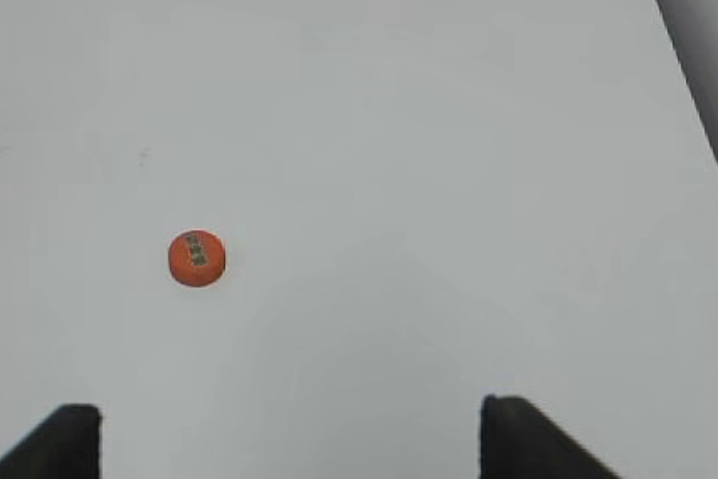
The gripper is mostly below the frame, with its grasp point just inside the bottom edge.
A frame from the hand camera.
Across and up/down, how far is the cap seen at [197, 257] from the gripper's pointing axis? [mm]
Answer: Go 45 mm left and 86 mm down.
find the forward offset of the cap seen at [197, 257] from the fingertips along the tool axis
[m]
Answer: 0.289 m from the fingertips.
